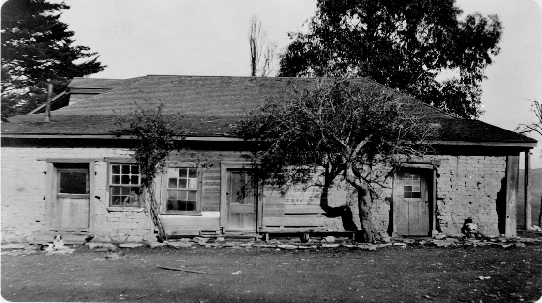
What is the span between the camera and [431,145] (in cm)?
910

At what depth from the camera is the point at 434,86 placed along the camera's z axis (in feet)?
61.9

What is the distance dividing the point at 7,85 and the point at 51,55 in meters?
4.15

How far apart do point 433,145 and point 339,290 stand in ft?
18.2

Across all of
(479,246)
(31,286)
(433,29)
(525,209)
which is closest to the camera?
(31,286)

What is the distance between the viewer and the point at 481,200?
362 inches

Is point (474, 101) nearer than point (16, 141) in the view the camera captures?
No

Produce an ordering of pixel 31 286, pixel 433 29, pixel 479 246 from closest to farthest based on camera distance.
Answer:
pixel 31 286 → pixel 479 246 → pixel 433 29

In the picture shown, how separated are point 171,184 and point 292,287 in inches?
197

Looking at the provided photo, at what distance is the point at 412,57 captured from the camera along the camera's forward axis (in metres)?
19.0

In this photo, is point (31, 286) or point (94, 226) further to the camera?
point (94, 226)

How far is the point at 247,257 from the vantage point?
24.9 feet

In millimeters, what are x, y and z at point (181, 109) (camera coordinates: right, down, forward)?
(-3207, -1487, 11578)

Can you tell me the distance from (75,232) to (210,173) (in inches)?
161

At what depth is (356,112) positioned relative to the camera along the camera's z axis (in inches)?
322

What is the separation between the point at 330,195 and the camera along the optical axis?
9.24 metres

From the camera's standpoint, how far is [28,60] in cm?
1853

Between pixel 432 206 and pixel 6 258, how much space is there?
36.0 ft

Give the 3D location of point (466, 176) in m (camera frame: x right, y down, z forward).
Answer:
(5.54, 0.70, 9.20)

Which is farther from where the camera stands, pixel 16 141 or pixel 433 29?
pixel 433 29

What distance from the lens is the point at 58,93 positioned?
21016 millimetres

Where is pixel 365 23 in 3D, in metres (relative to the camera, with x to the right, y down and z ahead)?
(5.72, -7.75, 19.59)

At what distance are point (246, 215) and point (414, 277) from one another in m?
4.68
